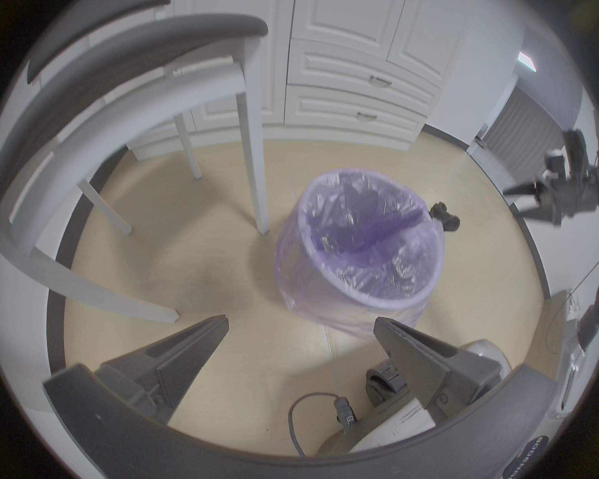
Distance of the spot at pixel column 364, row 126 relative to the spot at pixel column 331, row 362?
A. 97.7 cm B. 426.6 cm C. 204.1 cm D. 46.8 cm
A. 97.7 cm
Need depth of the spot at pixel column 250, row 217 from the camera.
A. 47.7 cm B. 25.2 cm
A. 47.7 cm
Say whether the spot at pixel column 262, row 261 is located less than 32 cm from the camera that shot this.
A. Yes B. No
B. No
